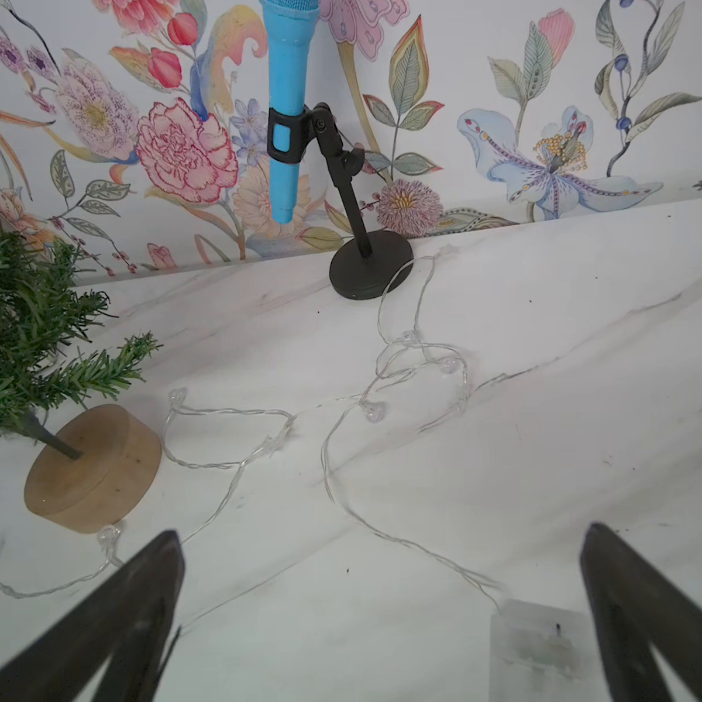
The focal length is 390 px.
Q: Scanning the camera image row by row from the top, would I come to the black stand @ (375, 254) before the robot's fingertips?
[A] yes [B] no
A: A
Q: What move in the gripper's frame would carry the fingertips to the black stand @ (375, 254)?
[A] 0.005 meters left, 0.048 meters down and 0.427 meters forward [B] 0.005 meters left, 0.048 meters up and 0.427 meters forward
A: A
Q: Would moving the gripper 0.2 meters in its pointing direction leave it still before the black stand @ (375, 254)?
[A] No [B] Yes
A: B
